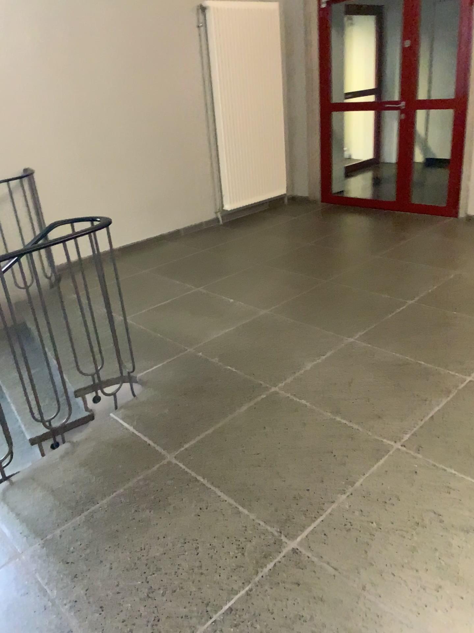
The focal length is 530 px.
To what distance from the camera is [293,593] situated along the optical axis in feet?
5.31

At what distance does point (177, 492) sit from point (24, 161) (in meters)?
3.26

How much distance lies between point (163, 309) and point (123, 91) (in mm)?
2243

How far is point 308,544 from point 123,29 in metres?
4.46

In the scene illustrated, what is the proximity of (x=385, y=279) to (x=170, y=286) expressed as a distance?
1.64 m

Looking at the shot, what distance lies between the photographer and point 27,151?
425 centimetres

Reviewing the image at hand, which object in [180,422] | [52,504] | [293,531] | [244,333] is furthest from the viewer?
[244,333]

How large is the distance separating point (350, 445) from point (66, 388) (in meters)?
1.49

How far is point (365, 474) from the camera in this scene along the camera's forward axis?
81.1 inches

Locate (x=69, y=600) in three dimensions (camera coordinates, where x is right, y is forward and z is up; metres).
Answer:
(-0.53, 1.66, -0.92)

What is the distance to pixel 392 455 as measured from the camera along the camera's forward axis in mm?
2146

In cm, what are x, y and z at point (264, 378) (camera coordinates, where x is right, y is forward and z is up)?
(15, 278, -36)

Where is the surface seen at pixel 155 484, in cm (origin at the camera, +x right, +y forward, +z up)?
(-32, 212, -70)

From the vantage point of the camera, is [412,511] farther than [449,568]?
Yes

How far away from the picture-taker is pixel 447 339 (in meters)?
2.97

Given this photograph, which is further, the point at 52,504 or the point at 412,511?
the point at 52,504

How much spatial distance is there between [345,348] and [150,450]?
4.16ft

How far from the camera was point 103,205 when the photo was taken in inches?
191

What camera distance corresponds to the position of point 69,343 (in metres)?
2.50

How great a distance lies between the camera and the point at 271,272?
13.9 ft

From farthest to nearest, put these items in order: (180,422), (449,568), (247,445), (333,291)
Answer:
(333,291)
(180,422)
(247,445)
(449,568)

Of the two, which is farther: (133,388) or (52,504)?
(133,388)

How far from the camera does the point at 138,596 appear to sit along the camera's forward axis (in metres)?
1.65
